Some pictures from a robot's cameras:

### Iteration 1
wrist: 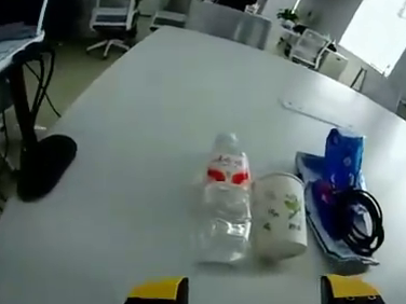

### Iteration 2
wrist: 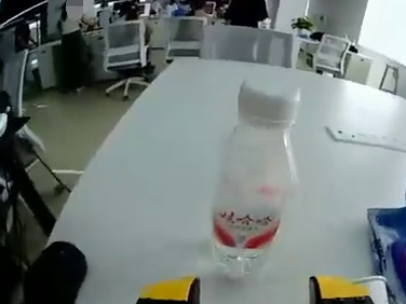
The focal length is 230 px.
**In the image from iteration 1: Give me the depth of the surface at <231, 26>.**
102 cm

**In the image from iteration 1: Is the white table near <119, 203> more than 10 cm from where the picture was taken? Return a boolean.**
True

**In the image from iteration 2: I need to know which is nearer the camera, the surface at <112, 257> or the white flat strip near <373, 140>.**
The surface at <112, 257>

